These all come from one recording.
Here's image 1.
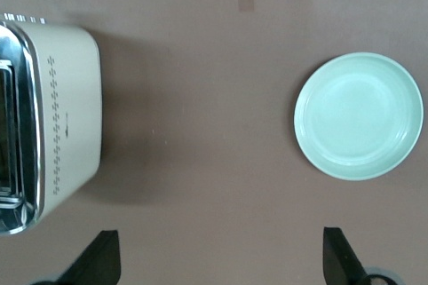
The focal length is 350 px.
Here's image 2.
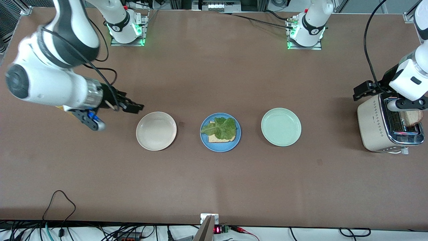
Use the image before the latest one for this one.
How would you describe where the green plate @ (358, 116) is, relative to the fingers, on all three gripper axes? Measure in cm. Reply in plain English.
In the tool frame, the green plate @ (358, 116) is offset from the fingertips by 18.8 cm right, 1.5 cm up and 38.1 cm forward.
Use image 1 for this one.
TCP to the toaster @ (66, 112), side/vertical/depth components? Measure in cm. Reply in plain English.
The gripper-frame move from the fingertips to the toaster @ (66, 112) is 21.1 cm left, 3.3 cm up and 26.1 cm forward.
